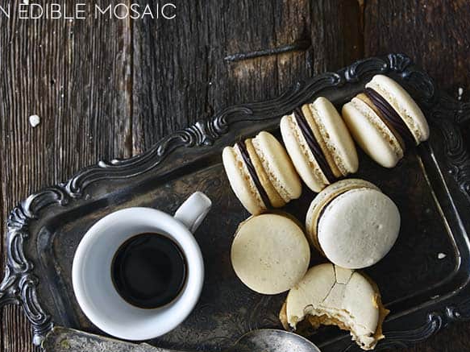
how big is the cream colored macaron at column 337, row 303 lengthwise
Measure in inches. A rough figure will do. Don't use digits.
two inches
How far is the white espresso cup from where the picture was taken (inches)? A rough figure will do. Don't use digits.
nineteen inches
In this image, is the white espresso cup narrower than 1 inch?
no
How distant is the spoon handle at column 106, row 349 from the cream colored macaron at column 337, row 303 (inches)? A rough figure will do. Don't use digits.
five inches
